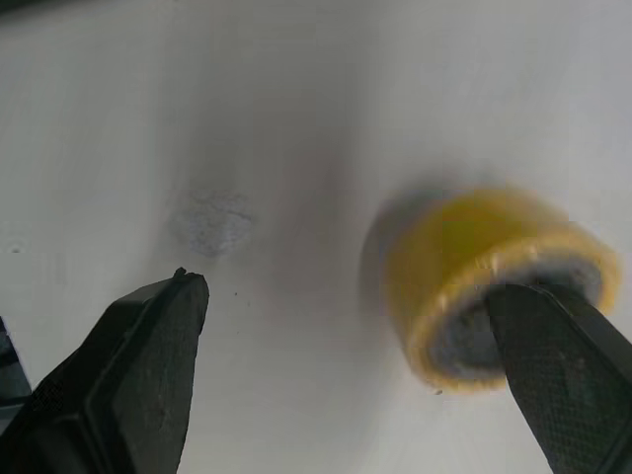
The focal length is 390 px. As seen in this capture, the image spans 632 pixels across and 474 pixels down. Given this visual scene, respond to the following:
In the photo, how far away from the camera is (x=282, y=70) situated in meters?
0.090

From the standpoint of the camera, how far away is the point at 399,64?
0.296 feet

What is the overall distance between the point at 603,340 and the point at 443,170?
0.052 metres

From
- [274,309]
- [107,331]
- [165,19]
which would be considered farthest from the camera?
[274,309]

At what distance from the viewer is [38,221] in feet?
0.321

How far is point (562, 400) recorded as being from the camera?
0.069 meters

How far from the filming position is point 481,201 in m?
0.098

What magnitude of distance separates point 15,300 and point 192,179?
0.192ft

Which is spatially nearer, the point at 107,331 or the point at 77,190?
the point at 107,331

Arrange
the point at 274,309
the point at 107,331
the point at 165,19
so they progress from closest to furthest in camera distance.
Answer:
the point at 107,331, the point at 165,19, the point at 274,309

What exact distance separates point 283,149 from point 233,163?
0.013 m

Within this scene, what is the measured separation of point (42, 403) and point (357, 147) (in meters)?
0.079

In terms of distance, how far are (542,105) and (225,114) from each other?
7.8 centimetres

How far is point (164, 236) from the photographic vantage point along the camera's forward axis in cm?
10.1

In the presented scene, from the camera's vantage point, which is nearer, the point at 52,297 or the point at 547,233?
the point at 547,233

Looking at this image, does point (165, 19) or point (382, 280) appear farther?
point (382, 280)

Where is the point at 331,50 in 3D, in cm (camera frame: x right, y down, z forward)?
(0.3, -4.4, 8.9)

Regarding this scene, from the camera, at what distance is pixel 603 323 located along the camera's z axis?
0.222ft

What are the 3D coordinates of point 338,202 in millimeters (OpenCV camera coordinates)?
(5, -10, 100)

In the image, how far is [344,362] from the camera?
112 mm

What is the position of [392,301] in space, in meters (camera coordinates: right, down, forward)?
(0.020, 0.016, 0.103)

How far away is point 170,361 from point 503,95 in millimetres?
96

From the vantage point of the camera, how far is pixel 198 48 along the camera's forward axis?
0.088 m
